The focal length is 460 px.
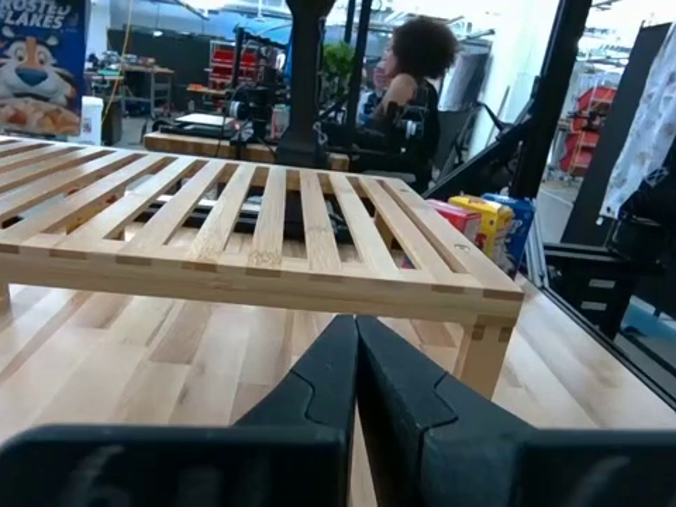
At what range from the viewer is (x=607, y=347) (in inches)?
21.35

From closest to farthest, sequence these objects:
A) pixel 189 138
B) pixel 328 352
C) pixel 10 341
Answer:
pixel 328 352, pixel 10 341, pixel 189 138

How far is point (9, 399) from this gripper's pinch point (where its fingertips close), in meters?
0.342

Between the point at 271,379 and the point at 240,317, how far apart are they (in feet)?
0.375

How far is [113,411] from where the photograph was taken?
329 mm

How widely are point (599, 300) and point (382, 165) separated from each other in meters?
1.325

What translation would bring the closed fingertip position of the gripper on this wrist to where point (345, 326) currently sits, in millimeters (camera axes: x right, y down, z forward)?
(-3, -5, -12)

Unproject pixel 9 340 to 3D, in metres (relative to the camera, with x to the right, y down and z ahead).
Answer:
(-0.294, 0.078, 0.390)

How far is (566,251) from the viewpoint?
2.689 ft

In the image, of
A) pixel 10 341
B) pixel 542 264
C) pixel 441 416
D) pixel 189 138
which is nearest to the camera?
pixel 441 416

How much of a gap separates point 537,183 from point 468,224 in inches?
10.57

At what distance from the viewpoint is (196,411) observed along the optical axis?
34.4cm

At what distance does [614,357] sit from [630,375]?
0.035 m

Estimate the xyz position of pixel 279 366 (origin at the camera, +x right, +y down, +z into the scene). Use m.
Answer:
(-0.054, 0.104, 0.416)

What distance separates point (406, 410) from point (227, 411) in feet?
1.038

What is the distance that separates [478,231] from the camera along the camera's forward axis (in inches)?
23.41

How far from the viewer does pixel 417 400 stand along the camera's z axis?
66 mm

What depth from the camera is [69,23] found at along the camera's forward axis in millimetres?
339

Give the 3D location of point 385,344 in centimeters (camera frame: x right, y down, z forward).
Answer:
(0.9, 1.7, 8.7)

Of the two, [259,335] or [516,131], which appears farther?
[516,131]

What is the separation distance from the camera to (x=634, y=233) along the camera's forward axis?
2.688 ft

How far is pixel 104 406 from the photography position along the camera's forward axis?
334 millimetres

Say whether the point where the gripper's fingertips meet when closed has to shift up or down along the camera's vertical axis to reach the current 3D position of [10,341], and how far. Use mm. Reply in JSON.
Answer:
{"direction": "down", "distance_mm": 59}

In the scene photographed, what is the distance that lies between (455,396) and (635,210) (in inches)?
35.37

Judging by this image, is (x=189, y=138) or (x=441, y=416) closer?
(x=441, y=416)

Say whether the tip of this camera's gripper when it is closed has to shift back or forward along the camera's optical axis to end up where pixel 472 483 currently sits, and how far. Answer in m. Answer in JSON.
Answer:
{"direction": "back", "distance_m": 0.063}
